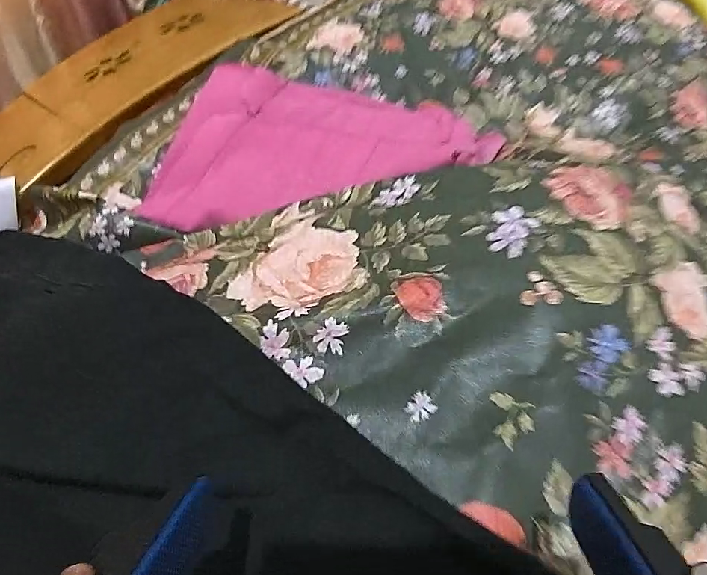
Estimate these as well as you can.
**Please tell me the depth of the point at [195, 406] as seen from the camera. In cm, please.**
Looks like 14.3cm.

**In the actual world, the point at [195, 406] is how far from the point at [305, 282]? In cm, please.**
I'd say 6.8cm.

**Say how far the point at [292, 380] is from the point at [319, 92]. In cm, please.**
Best guess: 29.6cm.

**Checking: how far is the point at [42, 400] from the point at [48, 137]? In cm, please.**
Roughly 47.2cm.

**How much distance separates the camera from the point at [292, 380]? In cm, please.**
15.5cm or so.

